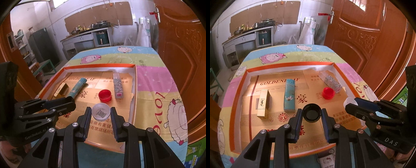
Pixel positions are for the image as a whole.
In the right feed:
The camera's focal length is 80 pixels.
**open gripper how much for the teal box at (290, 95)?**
0.9 inches

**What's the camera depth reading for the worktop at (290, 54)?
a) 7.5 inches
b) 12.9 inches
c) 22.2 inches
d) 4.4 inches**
b)

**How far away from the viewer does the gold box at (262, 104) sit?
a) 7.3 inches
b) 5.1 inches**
b)

